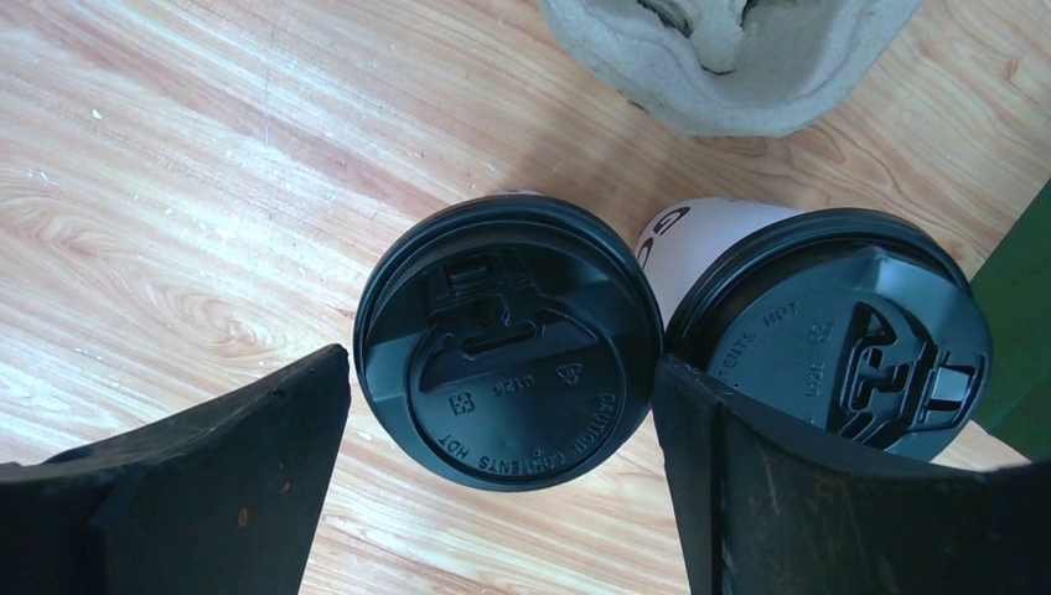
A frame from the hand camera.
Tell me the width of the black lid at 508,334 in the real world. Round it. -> About 8 centimeters.
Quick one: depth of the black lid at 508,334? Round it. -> 14 centimeters, roughly.
